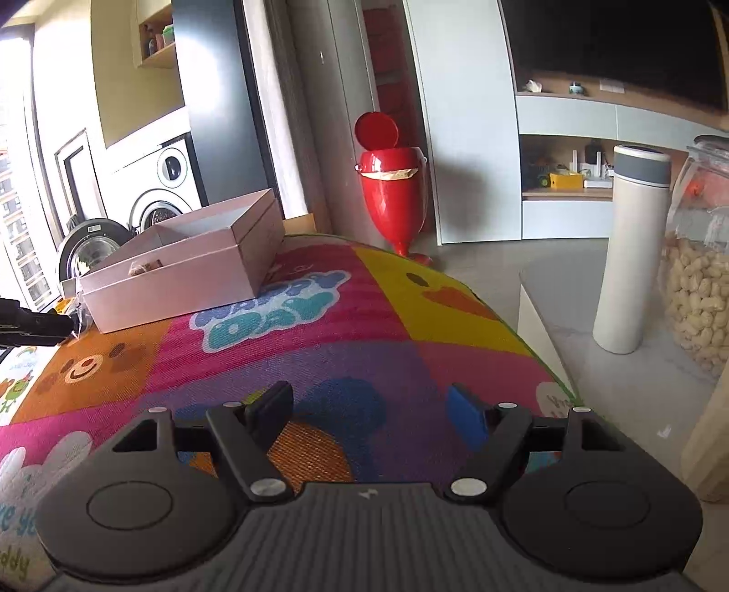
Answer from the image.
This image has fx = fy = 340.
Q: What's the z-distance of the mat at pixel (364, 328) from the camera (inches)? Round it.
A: 8
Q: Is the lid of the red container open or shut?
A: It is open.
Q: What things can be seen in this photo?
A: There is a colourful patterned mat, a pink box, a red container, a white flask with a grey lid, a clear jar, a washing machine, shelves and a black gripper.
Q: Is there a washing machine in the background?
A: Yes, there is a white front-loading washing machine in the background.
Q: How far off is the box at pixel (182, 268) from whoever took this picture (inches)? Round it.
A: 10
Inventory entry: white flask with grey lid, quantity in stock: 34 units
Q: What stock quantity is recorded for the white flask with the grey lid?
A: 34 units
